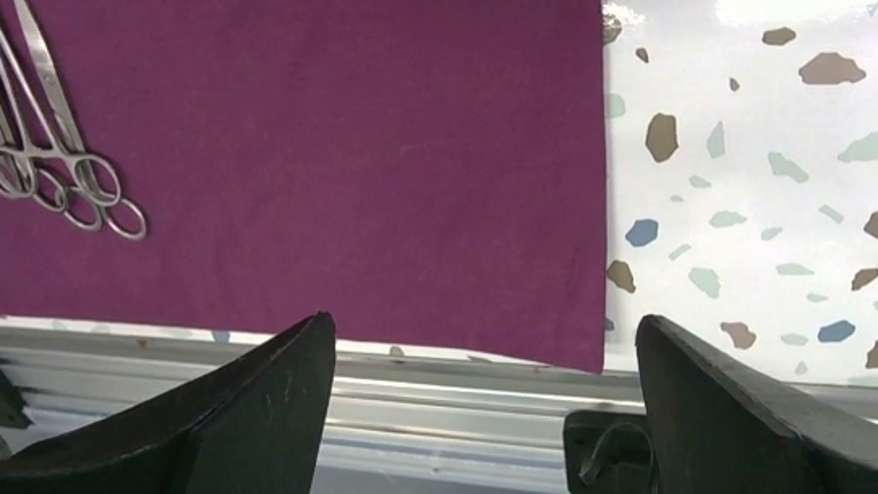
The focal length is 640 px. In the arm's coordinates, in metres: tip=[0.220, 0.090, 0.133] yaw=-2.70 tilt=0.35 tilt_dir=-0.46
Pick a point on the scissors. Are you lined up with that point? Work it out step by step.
Scissors: at (15, 169)
Where the gripper would land: (556, 118)
Offset right in the picture ≈ -0.280 m
Offset up in the picture ≈ -0.054 m
Picture right, in the arm's axes = (cos(yaw), sin(yaw)) = (cos(-2.70), sin(-2.70)) = (-0.904, -0.427)
Picture up, in the arm's axes = (-sin(yaw), cos(yaw)) = (0.427, -0.904)
Move = offset right × picture right + offset up × picture up = -0.280 × (-0.904, -0.427) + (-0.054) × (0.427, -0.904) = (0.230, 0.168) m
New position = tip + move = (0.220, 0.090) + (0.230, 0.168) = (0.450, 0.258) m
Distance to move = √(0.230² + 0.168²) = 0.285 m
Lined up (within 0.02 m)? 0.285 ≥ 0.02, so no
